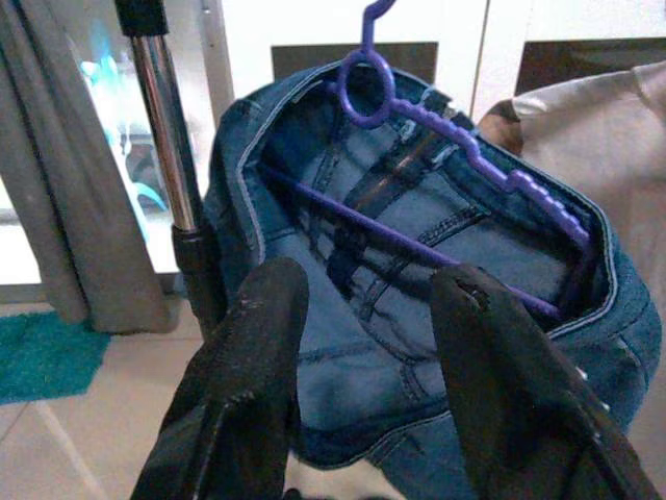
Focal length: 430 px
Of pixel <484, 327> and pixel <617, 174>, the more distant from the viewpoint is pixel <617, 174>.
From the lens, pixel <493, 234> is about 0.233 meters away.
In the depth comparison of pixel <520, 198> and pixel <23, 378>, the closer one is pixel <520, 198>.
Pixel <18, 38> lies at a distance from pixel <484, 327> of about 0.991 meters.
